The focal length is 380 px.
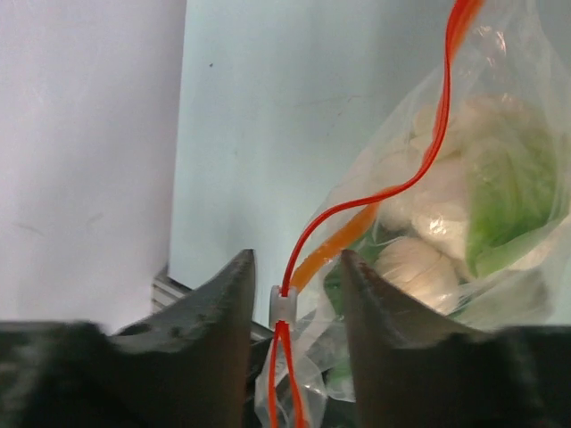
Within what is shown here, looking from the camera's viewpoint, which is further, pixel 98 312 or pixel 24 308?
pixel 98 312

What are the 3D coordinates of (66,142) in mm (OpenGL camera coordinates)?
(-341, 112, -608)

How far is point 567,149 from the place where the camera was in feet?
0.941

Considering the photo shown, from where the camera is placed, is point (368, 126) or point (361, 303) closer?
point (361, 303)

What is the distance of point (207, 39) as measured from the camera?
24.63 inches

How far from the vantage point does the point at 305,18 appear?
1.573ft

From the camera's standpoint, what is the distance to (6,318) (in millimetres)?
590

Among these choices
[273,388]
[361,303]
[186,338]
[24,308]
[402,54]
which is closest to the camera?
[186,338]

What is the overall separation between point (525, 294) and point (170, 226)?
617mm

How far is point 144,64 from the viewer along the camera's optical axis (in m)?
0.675

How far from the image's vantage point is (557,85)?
0.292 m

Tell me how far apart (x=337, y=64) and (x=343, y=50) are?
0.055ft

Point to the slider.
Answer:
[282,306]

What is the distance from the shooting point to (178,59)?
2.349 feet

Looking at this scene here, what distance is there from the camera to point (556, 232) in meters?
0.294

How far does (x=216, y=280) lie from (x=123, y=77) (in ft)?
2.125

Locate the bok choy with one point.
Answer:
[508, 187]

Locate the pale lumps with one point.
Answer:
[418, 259]

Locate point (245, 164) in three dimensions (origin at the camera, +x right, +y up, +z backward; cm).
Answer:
(-5.7, 7.2, -56.3)

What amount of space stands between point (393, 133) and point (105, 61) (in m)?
0.496
